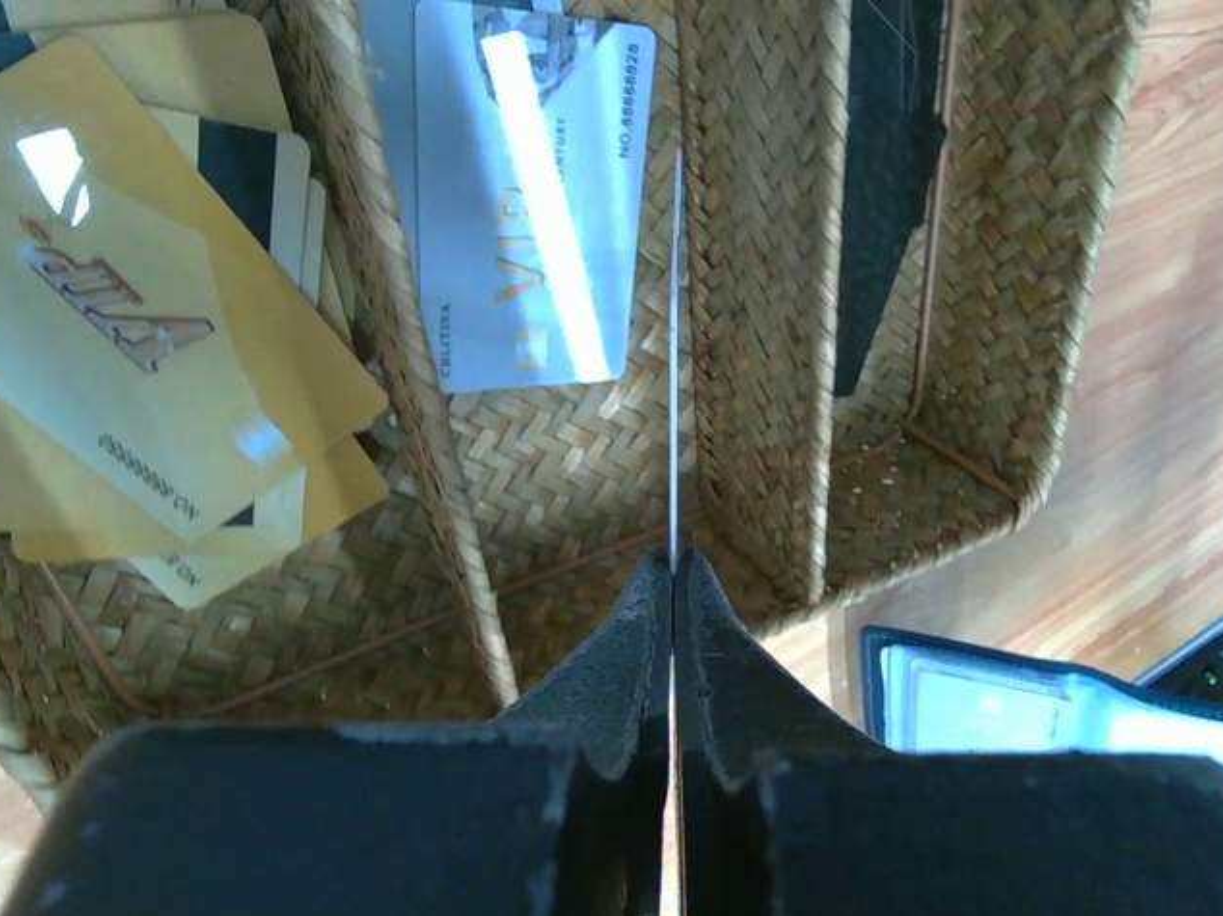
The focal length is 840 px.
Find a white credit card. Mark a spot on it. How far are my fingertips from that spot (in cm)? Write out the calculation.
Where the fingertips would meet: at (674, 568), depth ≈ 14.9 cm
White credit card: at (533, 78), depth ≈ 18.2 cm
Ahead = object depth − fingertip depth = 18.2 − 14.9 = 3.3 cm
Right of the fingertips ≈ -3.1 cm
Down from the fingertips ≈ -10.4 cm
Distance = √(ahead² + right² + down²) = √(3.3² + (-3.1)² + (-10.4)²) = 11.3 cm
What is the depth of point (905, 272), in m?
0.259
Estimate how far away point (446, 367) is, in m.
0.203
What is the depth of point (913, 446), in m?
0.284
